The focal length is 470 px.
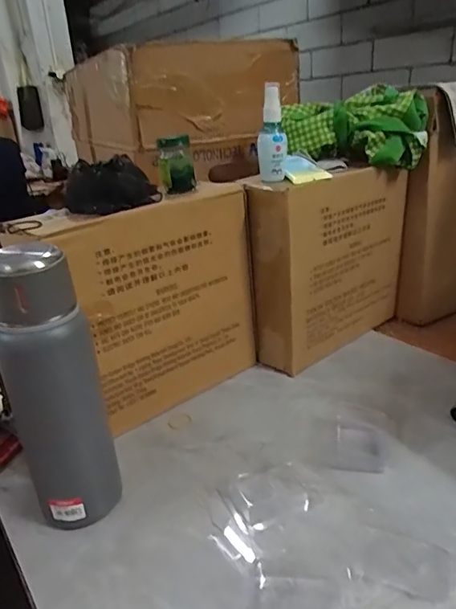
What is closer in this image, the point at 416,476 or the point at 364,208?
the point at 416,476

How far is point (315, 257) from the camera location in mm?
656

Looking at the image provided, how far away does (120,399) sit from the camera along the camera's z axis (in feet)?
1.911

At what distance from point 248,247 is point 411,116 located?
0.301 metres

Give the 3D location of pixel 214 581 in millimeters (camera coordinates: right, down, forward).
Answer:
(-11, 235, 402)

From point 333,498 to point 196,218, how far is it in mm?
354

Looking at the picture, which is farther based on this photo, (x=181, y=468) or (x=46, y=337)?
(x=181, y=468)

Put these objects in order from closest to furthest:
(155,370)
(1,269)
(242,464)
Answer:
1. (1,269)
2. (242,464)
3. (155,370)

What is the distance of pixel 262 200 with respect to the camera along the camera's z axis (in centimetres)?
61.9

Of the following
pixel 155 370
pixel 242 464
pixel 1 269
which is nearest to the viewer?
pixel 1 269

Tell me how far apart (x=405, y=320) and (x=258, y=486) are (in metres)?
0.477

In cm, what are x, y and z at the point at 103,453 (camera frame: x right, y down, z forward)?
(-12.1, 14.6, 46.2)

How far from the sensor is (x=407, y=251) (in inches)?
31.42

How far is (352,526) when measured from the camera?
44.3cm

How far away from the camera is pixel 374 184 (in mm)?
707

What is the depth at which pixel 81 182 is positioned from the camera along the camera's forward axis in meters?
0.544

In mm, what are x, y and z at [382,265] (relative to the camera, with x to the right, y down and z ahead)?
(254, -64, 777)

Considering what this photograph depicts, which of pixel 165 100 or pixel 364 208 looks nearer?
pixel 364 208

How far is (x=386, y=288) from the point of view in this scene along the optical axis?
799 mm

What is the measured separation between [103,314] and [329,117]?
445 mm

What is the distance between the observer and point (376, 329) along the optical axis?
32.43 inches

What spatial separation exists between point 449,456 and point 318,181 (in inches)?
14.44

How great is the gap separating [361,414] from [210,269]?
0.262 metres
